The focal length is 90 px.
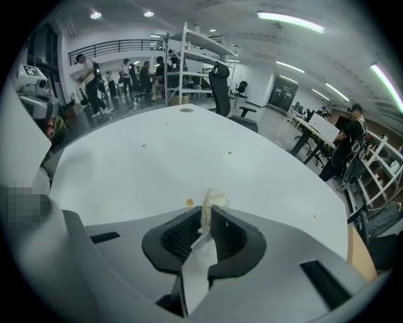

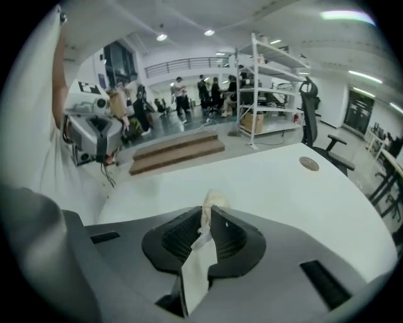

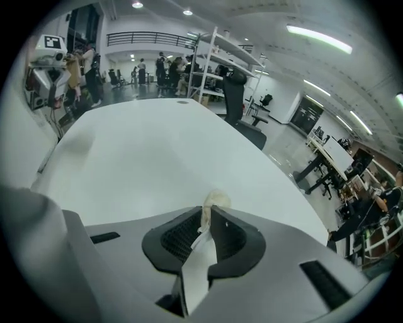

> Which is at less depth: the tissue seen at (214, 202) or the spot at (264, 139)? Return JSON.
{"estimate": "tissue seen at (214, 202)"}
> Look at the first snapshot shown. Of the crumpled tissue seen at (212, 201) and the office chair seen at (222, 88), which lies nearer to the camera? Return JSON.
{"estimate": "crumpled tissue"}
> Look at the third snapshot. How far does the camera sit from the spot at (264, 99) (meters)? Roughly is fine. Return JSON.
{"estimate_m": 4.64}
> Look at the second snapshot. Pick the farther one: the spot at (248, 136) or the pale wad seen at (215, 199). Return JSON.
{"estimate": "spot at (248, 136)"}
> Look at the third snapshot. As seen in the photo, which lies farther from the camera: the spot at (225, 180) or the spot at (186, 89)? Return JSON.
{"estimate": "spot at (186, 89)"}
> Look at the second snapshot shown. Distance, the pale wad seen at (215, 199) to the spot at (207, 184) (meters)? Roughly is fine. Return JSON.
{"estimate_m": 0.07}
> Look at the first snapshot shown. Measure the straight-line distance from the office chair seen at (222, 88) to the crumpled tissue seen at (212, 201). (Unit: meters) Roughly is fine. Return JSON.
{"estimate_m": 1.22}
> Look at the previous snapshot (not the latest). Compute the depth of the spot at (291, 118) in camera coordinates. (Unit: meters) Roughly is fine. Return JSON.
{"estimate_m": 2.29}
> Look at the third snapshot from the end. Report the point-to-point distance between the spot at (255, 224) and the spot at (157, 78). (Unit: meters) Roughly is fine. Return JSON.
{"estimate_m": 3.30}
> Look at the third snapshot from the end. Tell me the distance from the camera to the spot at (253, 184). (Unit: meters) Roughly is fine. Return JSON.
{"estimate_m": 0.15}
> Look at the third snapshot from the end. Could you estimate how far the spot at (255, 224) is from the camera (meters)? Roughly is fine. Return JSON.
{"estimate_m": 0.11}
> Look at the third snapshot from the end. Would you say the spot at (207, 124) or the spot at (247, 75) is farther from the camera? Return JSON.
{"estimate": "spot at (247, 75)"}
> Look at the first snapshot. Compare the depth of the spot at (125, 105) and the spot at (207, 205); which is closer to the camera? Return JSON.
{"estimate": "spot at (207, 205)"}
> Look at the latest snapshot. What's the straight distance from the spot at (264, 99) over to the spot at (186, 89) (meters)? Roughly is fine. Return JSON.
{"estimate_m": 4.79}
